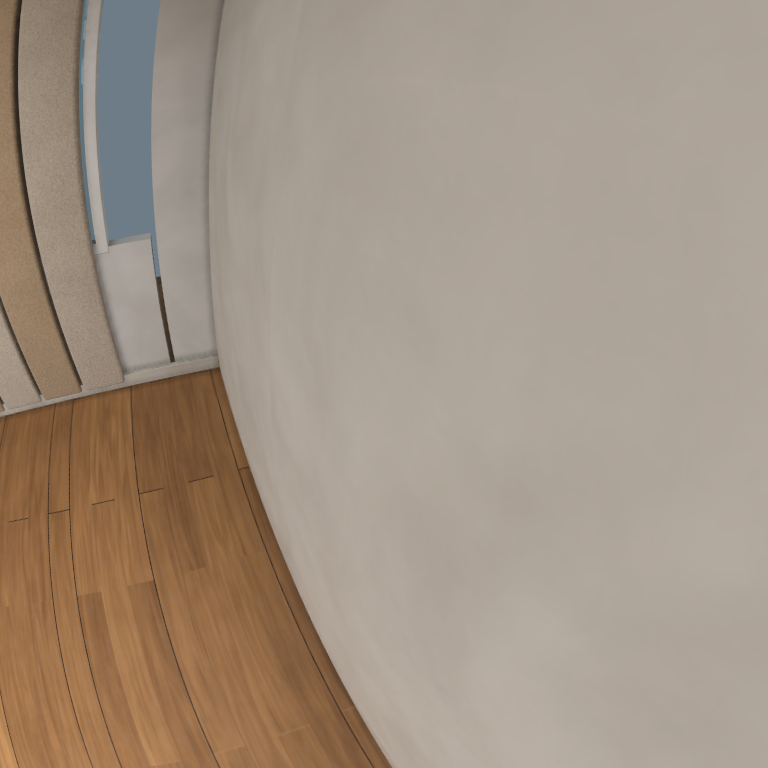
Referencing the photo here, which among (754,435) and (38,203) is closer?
(754,435)

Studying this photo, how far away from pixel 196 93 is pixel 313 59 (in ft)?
4.460

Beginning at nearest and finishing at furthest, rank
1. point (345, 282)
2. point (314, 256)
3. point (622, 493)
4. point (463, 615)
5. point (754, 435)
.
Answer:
point (754, 435), point (622, 493), point (463, 615), point (345, 282), point (314, 256)

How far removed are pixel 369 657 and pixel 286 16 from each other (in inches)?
48.95

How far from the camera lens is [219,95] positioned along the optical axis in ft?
3.546

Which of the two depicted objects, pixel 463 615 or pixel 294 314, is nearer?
pixel 463 615

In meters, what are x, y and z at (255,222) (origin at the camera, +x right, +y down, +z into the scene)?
(-0.277, -0.348, 0.764)

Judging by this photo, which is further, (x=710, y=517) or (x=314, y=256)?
(x=314, y=256)

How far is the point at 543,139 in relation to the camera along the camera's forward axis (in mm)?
169

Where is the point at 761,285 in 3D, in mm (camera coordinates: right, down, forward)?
(145, -38, 97)

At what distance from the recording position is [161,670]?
1.034 meters

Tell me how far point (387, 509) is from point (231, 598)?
51.32 inches

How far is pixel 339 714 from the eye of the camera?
1.080 metres

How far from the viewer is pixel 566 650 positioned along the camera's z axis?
0.219m

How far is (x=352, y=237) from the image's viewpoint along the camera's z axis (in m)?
0.385

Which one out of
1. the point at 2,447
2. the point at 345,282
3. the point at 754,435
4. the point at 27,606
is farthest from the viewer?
the point at 2,447

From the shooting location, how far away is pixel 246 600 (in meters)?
1.347

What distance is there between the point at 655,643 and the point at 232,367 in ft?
5.464

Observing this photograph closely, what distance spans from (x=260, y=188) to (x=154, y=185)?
1.182 m

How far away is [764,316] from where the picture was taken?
0.098 m

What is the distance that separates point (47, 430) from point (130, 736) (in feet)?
5.394

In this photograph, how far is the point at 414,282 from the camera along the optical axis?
1.006 ft

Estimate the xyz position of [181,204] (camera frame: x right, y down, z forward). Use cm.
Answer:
(-95.1, -84.3, 153.4)
